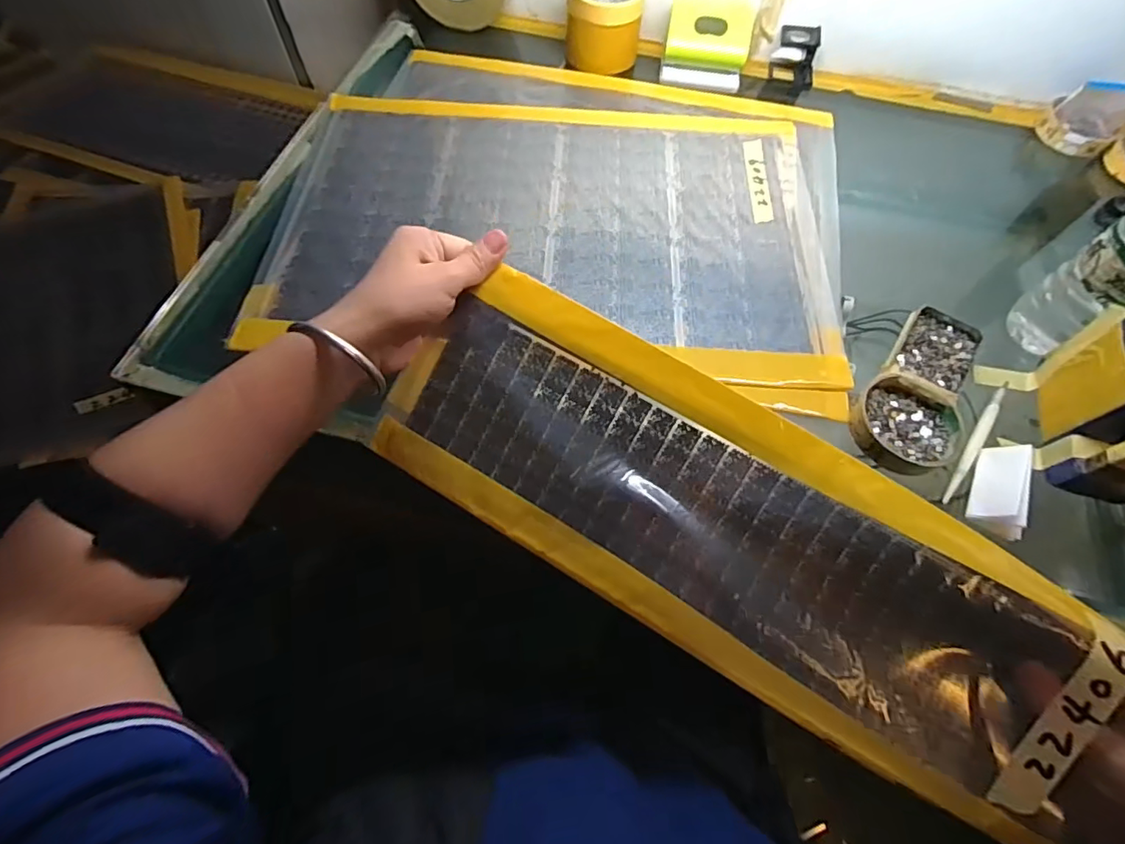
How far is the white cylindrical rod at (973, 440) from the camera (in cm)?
42.9
